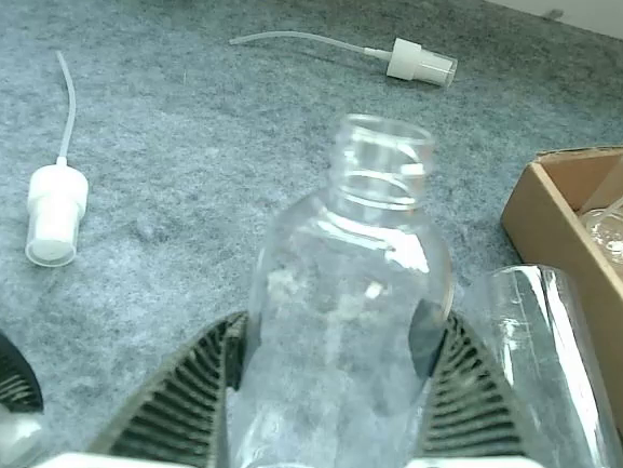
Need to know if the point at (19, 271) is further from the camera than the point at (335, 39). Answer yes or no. No.
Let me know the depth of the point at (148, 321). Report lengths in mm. About 200 mm.
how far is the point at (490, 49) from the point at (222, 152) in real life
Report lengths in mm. About 214 mm.
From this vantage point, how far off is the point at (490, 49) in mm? About 343 mm.
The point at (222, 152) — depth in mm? About 260 mm.
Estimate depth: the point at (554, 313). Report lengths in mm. About 171 mm.
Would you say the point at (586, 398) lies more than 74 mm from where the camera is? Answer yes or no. Yes.
